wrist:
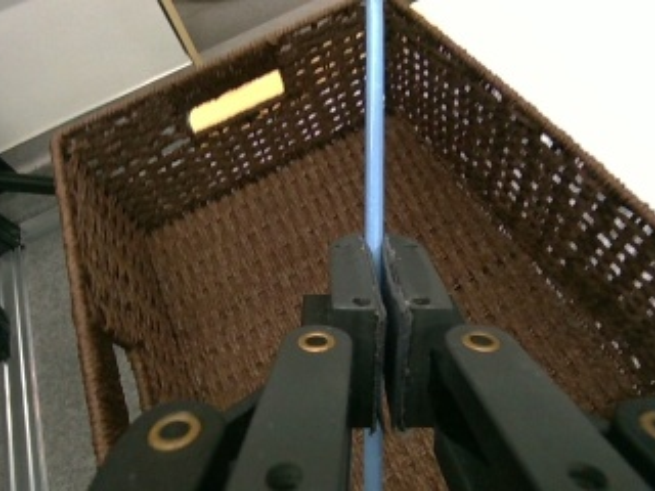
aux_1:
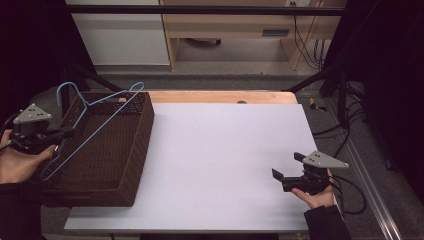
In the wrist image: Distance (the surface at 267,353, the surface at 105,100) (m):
1.333
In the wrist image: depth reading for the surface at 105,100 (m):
1.362
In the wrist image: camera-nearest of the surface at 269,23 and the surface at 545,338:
surface at 545,338
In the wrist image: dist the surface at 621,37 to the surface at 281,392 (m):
0.503
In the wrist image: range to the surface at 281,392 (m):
0.061
